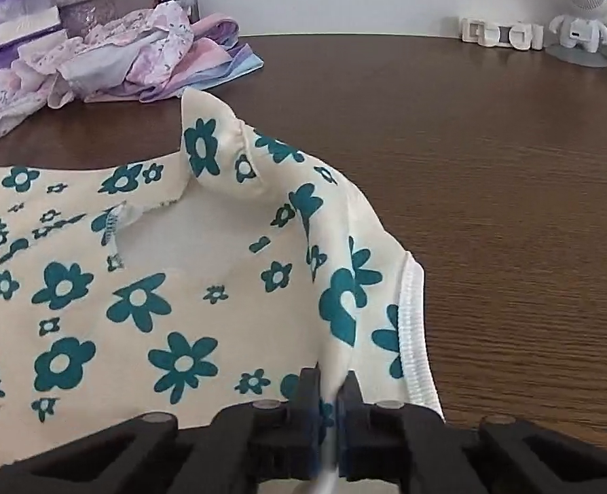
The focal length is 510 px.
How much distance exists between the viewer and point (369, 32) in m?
0.63

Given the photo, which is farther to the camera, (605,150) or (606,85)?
(606,85)

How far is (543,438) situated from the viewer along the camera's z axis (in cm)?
7.4

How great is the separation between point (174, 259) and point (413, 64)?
0.38 m

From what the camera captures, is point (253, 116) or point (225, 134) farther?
point (253, 116)

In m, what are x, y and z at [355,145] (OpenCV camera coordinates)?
(0.035, -0.070, 0.344)

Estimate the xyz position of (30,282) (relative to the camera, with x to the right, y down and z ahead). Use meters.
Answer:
(-0.142, 0.018, 0.237)

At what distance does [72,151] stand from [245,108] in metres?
0.15

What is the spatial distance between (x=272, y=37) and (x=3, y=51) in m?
0.36

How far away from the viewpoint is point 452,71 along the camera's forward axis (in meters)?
0.47

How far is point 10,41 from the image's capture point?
1.655ft

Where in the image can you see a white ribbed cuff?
(415, 336)

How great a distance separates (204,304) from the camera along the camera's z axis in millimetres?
189

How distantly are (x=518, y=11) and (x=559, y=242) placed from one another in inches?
18.01

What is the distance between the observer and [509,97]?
0.41m

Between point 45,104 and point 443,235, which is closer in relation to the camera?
point 443,235

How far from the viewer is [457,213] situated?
26.7 cm

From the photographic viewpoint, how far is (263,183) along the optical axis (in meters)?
0.21
